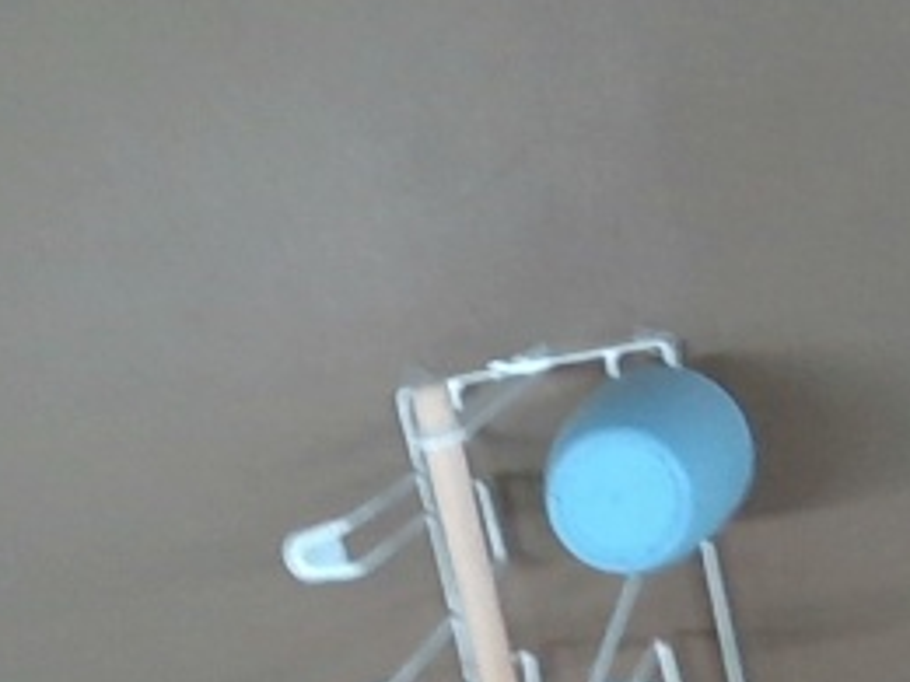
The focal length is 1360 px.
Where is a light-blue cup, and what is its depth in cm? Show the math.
Pixel: (649, 466)
Endpoints: (582, 407), (713, 538)
Span in pixels = sqrt((713 - 582)**2 + (538 - 407)**2) = 185 px
Actual span ~ 6.8 cm
Distance = focal length * actual span / span in pixels = 1360 * 6.8 / 185 = 50.0 cm
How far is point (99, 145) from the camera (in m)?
0.671
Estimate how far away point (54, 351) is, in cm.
69.8
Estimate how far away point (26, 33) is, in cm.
66.7
